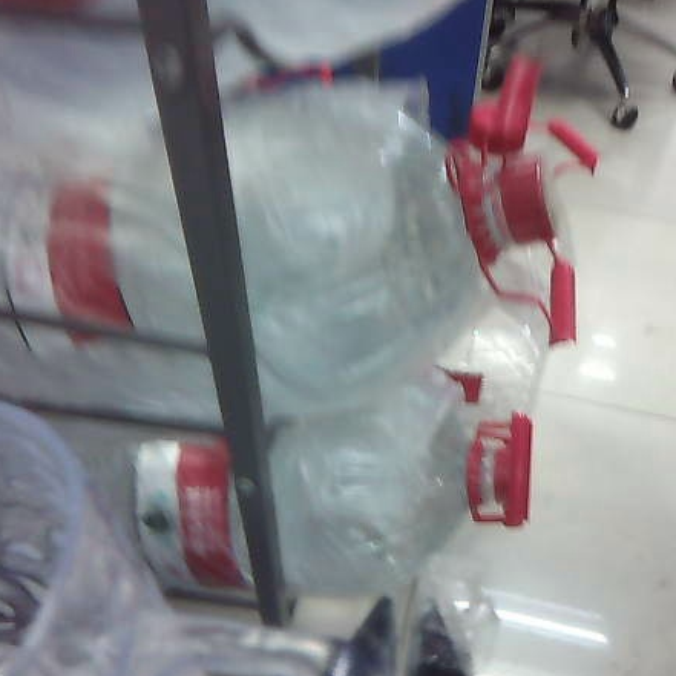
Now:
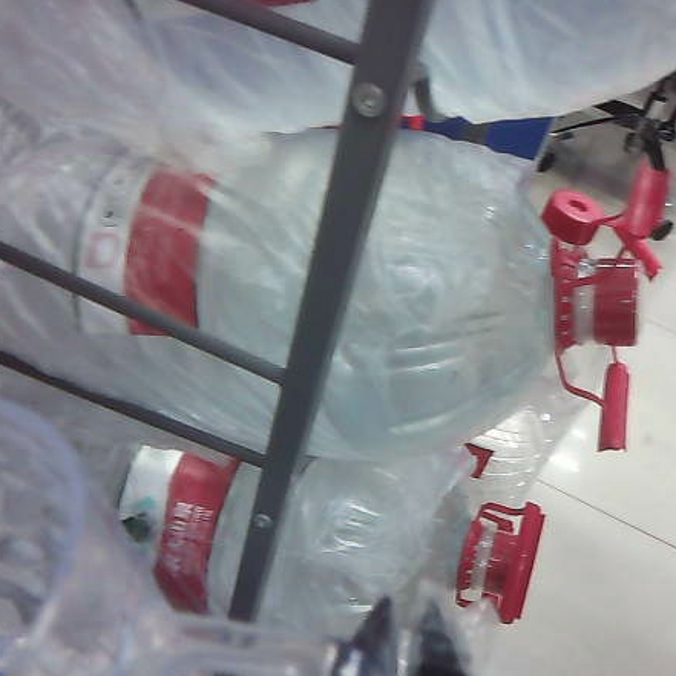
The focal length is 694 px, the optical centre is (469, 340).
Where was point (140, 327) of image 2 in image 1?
[81, 336]
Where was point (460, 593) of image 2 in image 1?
[475, 510]
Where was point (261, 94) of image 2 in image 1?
[107, 84]
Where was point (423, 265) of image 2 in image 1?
[321, 212]
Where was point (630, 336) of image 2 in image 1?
[550, 231]
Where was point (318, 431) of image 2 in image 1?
[272, 393]
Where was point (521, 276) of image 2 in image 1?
[426, 199]
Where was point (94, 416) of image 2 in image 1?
[75, 429]
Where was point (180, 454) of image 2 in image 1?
[176, 445]
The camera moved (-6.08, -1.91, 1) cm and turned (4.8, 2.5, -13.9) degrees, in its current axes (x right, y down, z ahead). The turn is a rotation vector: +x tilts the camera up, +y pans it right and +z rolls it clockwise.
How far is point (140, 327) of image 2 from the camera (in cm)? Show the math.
In image 1: (81, 336)
Lens distortion: small
Corrected for the turn = (81, 336) rotated by (-4.8, -2.5, 13.9) degrees = (47, 295)
Parallax in x = 47 - 140 = -93 px
Pixels from centre = 47 - 469 = -422 px
Depth = (focal length * move right - pixels from centre * move ahead) / parallax = (694 * (-6.08) - (-422) * 1) / (-93) = (-4219.52 - (-422)) / (-93) = -3797.52 / (-93) = 40.8 cm
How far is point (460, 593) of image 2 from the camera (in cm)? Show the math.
In image 1: (475, 510)
Lens distortion: small
Corrected for the turn = (475, 510) rotated by (-4.8, -2.5, 13.9) degrees = (396, 566)
Parallax in x = 396 - 460 = -64 px
Pixels from centre = 396 - 469 = -73 px
Depth = (focal length * move right - pixels from centre * move ahead) / parallax = (694 * (-6.08) - (-73) * 1) / (-64) = (-4219.52 - (-73)) / (-64) = -4146.52 / (-64) = 64.8 cm
